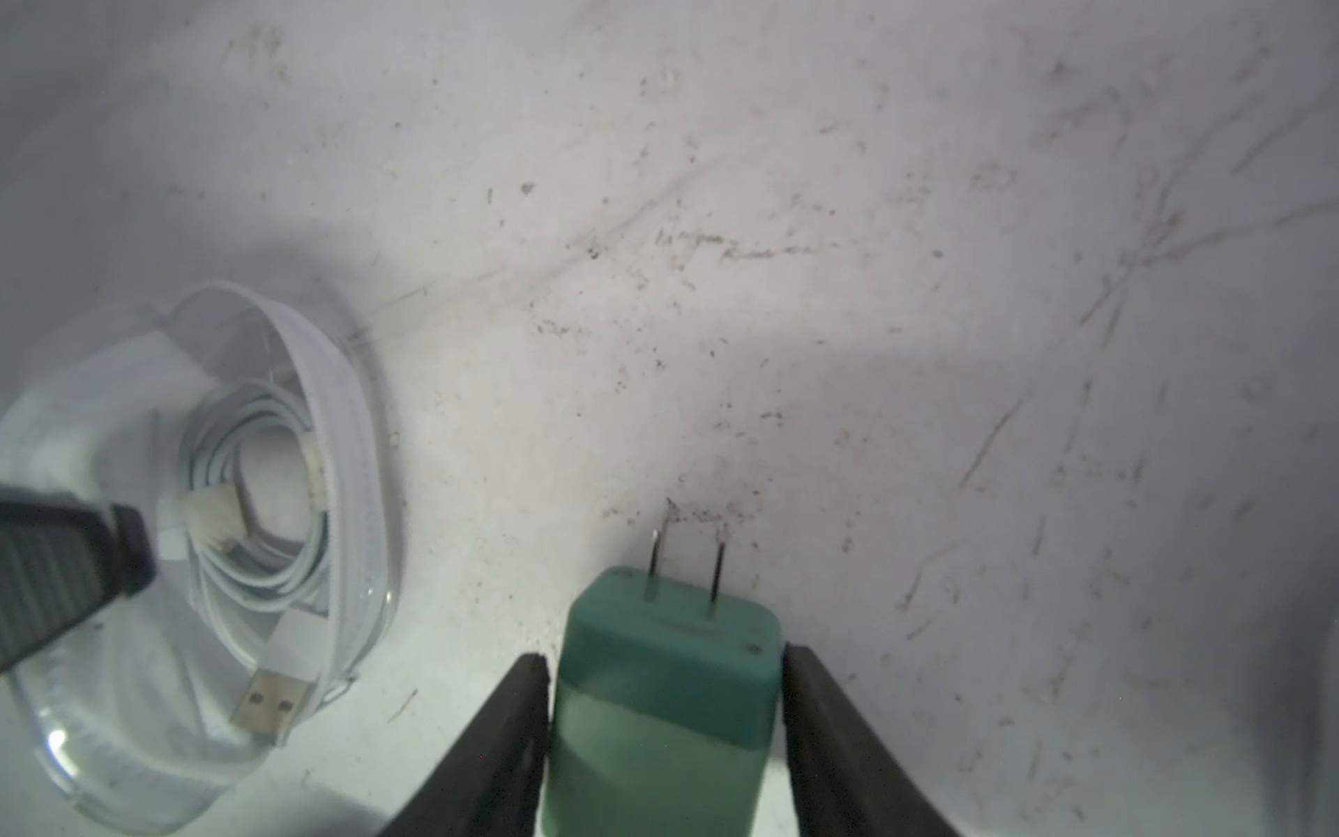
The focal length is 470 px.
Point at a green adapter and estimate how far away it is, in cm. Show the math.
Position in the image: (671, 652)
Edge pixels: (557, 678), (777, 701)
Span in the image = √((777 − 557)² + (701 − 678)²) = 221 px
Real span ≈ 4.0 cm
Distance = focal length × real span ÷ span in the image = 470 × 4.0 ÷ 221 = 8.5 cm
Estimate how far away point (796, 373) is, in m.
0.105
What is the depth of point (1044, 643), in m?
0.094
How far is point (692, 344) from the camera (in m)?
0.110
